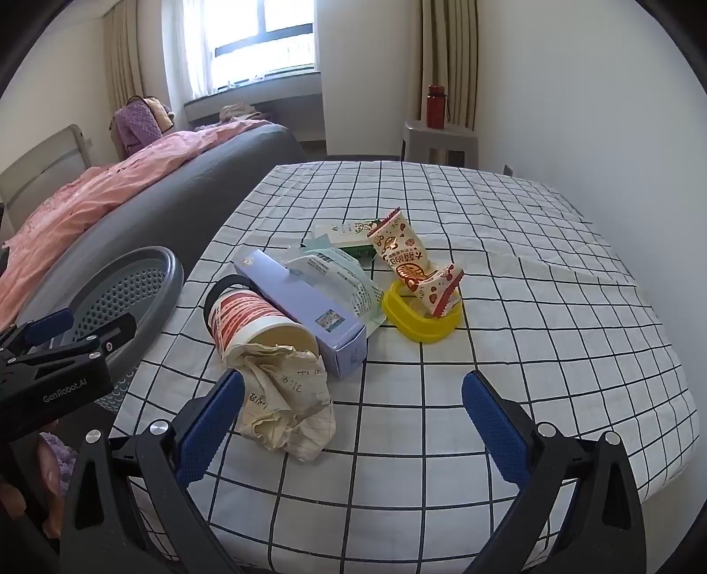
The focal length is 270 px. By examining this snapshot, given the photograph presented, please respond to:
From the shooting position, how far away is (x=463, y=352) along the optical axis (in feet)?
0.716

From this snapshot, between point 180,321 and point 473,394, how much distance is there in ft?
0.905

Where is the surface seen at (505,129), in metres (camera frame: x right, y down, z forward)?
(0.737, -0.812, 0.983)

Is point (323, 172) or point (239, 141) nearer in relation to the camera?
point (323, 172)

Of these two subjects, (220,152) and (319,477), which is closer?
(319,477)

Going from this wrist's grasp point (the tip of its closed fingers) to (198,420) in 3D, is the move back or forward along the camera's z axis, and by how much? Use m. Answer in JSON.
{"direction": "back", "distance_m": 0.061}

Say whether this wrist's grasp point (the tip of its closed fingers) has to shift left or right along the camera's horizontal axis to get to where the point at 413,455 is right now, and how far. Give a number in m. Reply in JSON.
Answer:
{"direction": "right", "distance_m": 0.039}

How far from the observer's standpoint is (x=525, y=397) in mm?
180

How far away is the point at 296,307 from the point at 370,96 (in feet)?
6.400

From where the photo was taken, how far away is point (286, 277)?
23.1 centimetres

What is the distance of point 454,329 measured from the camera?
237mm

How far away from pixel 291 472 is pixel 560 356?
255 mm

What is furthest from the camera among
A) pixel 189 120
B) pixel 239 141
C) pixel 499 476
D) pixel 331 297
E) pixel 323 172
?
pixel 189 120

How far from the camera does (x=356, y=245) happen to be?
0.291 metres

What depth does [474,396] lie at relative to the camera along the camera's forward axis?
0.093m

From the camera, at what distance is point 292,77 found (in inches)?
63.67

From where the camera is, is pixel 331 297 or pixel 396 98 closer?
pixel 331 297

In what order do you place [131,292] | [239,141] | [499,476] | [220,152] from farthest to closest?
[239,141]
[220,152]
[131,292]
[499,476]

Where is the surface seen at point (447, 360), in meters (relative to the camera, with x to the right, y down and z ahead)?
(0.079, 0.054, 0.214)

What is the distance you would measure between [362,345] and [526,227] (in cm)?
35.8

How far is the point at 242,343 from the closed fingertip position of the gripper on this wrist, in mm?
72

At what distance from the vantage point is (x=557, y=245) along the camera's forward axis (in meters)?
0.335

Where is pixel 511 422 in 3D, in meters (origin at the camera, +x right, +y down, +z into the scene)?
(0.049, 0.039, 0.067)

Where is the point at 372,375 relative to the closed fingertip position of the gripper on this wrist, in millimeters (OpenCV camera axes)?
(14, 26, 80)

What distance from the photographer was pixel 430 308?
0.218m

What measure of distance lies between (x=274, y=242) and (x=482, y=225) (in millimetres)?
300

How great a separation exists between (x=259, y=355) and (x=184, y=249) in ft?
1.877
